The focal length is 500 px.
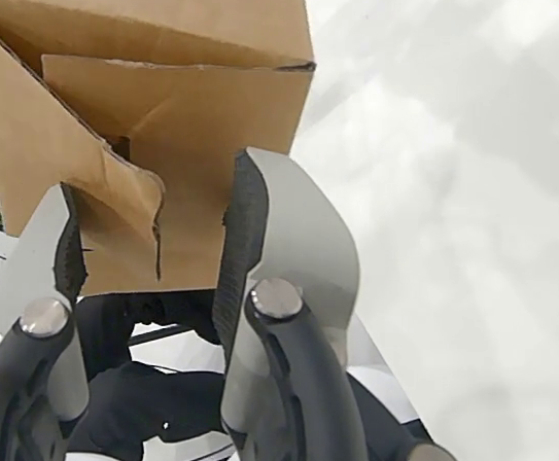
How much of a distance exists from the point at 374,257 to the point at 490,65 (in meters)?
0.157

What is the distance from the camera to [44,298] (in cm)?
8.2

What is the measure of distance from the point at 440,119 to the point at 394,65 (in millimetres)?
79

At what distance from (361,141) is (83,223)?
34.1 centimetres

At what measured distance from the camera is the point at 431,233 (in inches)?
14.29

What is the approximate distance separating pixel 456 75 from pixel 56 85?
33.2cm

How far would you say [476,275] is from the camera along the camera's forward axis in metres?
0.330

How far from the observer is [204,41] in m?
0.109

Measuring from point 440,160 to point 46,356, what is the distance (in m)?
0.337

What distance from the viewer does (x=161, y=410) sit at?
90.6 centimetres

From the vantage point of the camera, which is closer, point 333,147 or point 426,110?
point 426,110

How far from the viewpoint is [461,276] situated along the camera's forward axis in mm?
337

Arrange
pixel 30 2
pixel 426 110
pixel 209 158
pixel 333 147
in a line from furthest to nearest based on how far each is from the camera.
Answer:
1. pixel 333 147
2. pixel 426 110
3. pixel 209 158
4. pixel 30 2

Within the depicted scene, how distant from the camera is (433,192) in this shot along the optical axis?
369 mm

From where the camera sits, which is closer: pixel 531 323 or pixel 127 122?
pixel 127 122

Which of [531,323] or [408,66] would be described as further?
[408,66]

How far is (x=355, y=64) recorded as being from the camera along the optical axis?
47.2 cm

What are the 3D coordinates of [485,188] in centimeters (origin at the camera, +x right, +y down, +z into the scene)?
(12.7, -2.4, 33.9)

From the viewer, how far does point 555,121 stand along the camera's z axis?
1.021 ft

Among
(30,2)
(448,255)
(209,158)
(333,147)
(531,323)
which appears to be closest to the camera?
(30,2)

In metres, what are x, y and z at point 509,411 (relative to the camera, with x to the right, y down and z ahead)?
(0.117, 0.094, 0.297)

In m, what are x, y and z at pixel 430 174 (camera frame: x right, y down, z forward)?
(0.105, -0.037, 0.375)

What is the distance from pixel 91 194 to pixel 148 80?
0.033 meters
